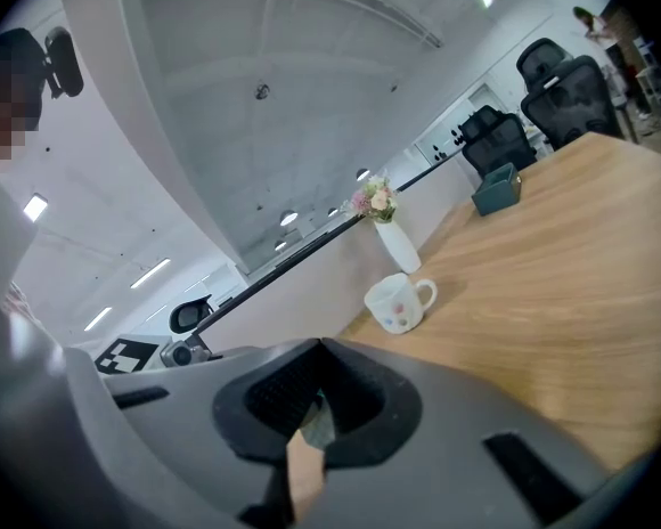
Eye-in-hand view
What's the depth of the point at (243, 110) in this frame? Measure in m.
1.902 metres
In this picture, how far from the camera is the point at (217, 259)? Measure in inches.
171.6 inches
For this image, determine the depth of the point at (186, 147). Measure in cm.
182.8 centimetres
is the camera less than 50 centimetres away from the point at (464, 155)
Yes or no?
no
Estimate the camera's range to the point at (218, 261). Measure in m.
4.386 metres
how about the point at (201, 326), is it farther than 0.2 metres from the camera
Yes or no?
yes
